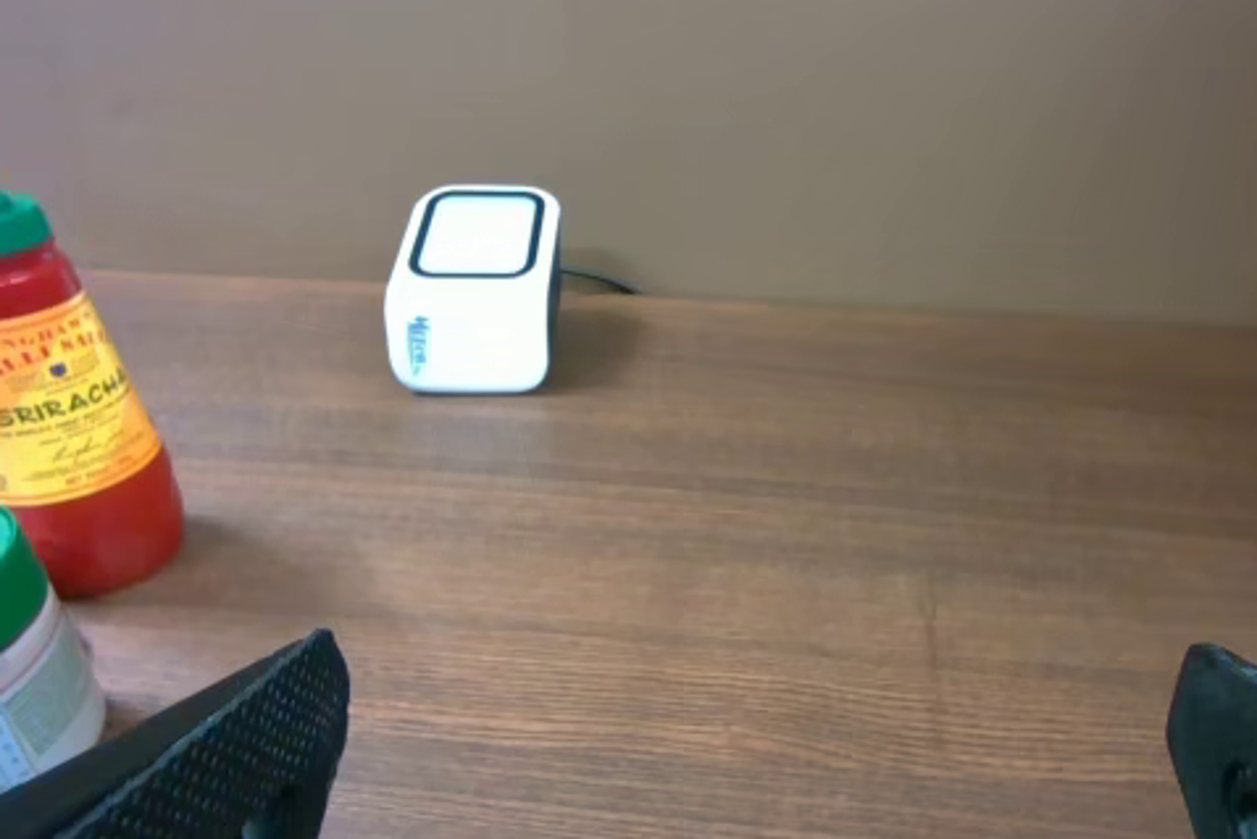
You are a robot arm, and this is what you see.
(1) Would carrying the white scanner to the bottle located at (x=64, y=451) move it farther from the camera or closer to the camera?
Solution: closer
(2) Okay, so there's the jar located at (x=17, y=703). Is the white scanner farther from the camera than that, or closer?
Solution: farther
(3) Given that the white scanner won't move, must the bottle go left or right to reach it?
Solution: right
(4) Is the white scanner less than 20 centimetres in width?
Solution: Yes.
